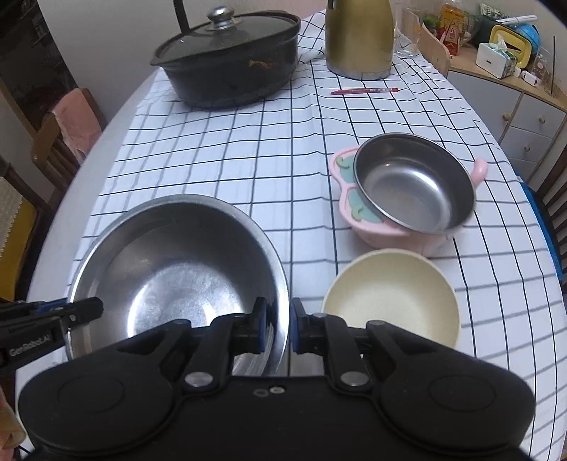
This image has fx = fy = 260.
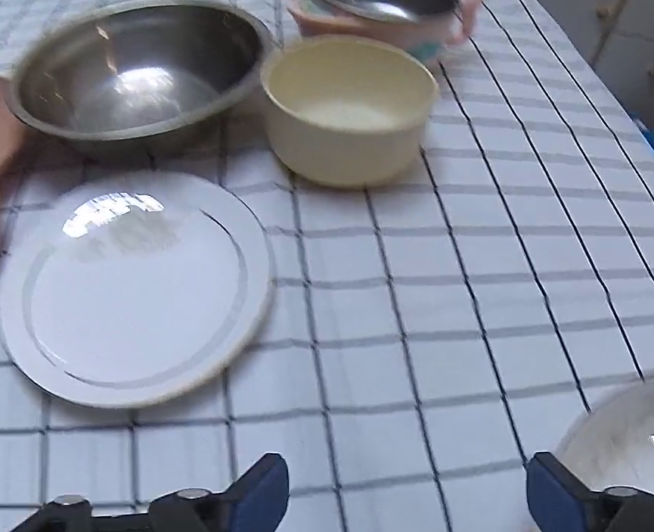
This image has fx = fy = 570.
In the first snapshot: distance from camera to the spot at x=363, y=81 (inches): 16.4
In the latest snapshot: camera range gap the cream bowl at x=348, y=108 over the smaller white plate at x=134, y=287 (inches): 4.0
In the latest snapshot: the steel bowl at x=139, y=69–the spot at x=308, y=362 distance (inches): 11.1
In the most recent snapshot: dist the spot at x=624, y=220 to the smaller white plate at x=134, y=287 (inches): 12.9
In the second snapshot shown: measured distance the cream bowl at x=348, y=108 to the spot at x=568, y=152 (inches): 6.8
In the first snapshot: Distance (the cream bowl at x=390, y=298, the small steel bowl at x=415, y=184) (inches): 4.7
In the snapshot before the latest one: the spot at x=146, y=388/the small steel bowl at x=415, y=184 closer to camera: spot at x=146, y=388
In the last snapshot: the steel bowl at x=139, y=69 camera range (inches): 16.2
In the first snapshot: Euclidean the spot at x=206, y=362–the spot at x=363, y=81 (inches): 20.3
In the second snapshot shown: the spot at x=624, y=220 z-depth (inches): 14.5
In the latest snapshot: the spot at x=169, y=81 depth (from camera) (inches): 16.4
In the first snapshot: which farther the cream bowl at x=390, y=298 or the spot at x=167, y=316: cream bowl at x=390, y=298
